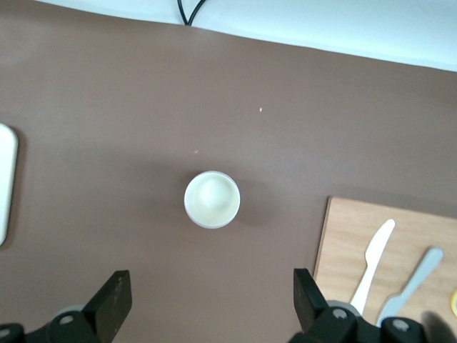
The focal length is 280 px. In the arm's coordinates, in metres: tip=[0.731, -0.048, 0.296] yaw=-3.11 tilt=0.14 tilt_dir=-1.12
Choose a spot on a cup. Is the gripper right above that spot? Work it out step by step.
Cup: at (221, 205)
Going straight down, the gripper lands at: (230, 214)
Offset right in the image ≈ -0.015 m
Offset up in the image ≈ 0.011 m
Image right, in the arm's axes = (cos(yaw), sin(yaw)) = (cos(-3.11), sin(-3.11)) = (-1.000, -0.032)
Image up, in the arm's axes = (-sin(yaw), cos(yaw)) = (0.032, -1.000)
Move = offset right × image right + offset up × image up = -0.015 × (-1.000, -0.032) + 0.011 × (0.032, -1.000) = (0.015, -0.011) m
New position = tip + move = (0.731, -0.048) + (0.015, -0.011) = (0.746, -0.059) m
Distance to move = √(0.015² + (-0.011)²) = 0.019 m
Lined up (within 0.02 m)? 0.019 < 0.02, so yes
